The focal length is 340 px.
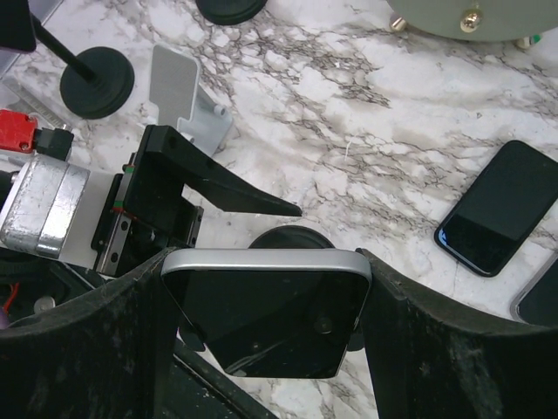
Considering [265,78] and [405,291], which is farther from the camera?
[265,78]

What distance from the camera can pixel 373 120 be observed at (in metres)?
0.425

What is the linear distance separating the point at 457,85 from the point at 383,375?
0.418 meters

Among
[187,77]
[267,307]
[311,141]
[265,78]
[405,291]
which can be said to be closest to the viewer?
[405,291]

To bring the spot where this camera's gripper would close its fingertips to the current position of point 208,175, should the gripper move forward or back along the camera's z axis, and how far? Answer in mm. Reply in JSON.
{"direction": "forward", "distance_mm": 90}

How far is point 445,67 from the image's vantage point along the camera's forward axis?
42.5 centimetres

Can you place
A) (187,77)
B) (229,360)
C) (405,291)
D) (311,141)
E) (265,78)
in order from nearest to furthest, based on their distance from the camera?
(405,291), (229,360), (187,77), (311,141), (265,78)

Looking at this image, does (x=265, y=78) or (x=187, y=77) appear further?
(x=265, y=78)

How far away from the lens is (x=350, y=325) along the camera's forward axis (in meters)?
0.137

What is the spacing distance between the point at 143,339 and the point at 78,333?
1.34 inches

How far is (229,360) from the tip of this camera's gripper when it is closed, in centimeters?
5.9

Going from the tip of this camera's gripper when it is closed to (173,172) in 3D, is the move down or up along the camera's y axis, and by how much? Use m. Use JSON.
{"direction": "up", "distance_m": 0.047}

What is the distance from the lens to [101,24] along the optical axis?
531 millimetres

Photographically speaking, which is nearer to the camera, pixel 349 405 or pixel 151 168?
pixel 151 168

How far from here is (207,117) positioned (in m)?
0.447

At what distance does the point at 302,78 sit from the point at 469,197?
0.254m

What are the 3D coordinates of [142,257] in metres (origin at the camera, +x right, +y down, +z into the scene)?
(-0.096, 0.031, 0.235)

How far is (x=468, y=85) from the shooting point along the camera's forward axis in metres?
0.415

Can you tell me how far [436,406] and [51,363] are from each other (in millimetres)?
76

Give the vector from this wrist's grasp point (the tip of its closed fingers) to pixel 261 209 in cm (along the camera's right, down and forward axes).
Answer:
(-1.0, -2.1, 12.5)

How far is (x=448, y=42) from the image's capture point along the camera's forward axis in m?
0.432

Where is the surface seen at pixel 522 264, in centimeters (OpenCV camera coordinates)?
(25.8, 5.6, 36.2)

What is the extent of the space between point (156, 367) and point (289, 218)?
0.311 metres

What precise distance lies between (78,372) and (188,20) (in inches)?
21.56

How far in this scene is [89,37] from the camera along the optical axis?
52.9cm

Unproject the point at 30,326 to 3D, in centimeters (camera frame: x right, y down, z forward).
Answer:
(-5.0, 2.3, 6.7)

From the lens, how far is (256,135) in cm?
44.5
